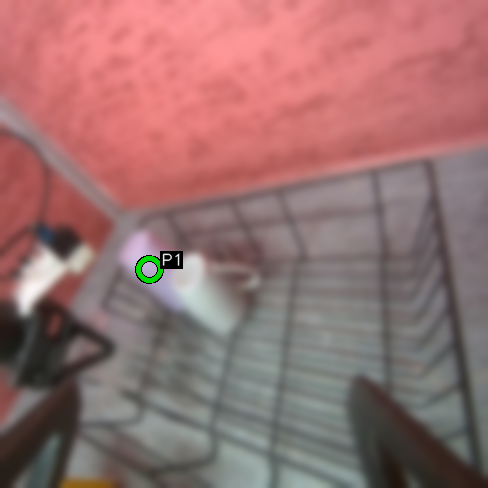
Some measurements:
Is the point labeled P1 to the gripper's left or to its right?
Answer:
left
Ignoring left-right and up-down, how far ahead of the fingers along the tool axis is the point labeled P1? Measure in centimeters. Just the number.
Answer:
28.9
